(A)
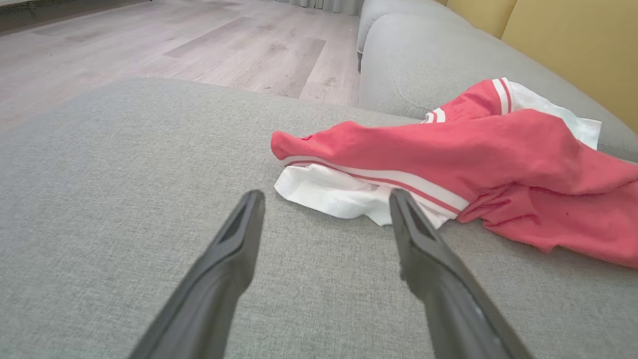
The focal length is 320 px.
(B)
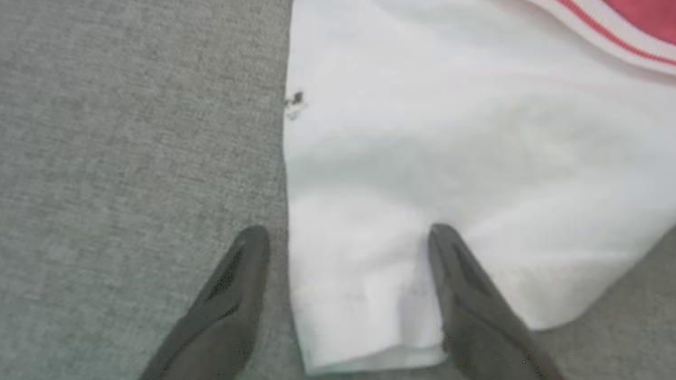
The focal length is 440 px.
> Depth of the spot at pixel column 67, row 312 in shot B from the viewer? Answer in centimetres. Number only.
8.7
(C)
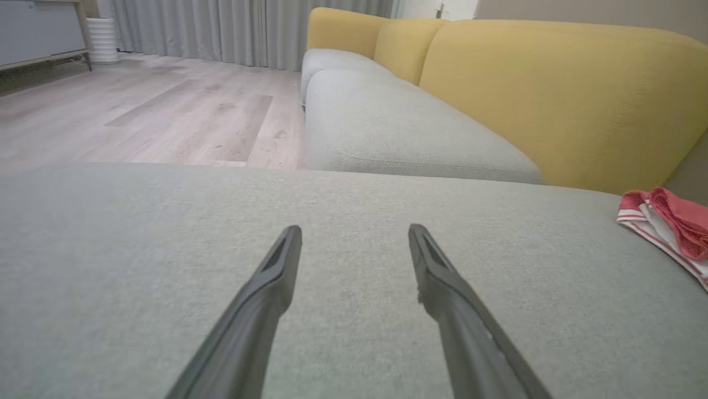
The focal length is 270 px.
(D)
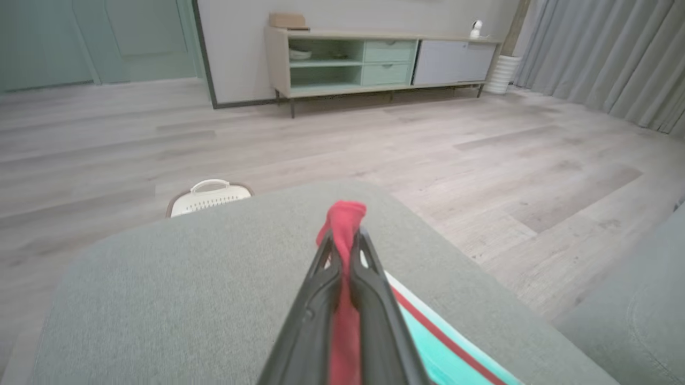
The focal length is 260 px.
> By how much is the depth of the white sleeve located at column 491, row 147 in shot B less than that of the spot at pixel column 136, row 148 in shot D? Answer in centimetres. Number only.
123.6
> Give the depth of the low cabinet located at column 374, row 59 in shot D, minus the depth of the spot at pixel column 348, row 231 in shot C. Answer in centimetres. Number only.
157.1
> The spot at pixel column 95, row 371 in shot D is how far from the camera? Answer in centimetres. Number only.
22.5
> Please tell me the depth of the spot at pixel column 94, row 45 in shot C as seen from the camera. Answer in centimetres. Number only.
216.4
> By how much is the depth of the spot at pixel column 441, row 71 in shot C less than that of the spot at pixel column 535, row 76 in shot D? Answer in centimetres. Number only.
172.8
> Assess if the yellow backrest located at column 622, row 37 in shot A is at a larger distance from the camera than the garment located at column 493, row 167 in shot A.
yes
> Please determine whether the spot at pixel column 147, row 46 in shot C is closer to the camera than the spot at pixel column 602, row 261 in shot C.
no
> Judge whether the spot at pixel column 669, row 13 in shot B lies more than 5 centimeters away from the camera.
yes
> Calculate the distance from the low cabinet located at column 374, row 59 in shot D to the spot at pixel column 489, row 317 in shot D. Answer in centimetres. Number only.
195.9
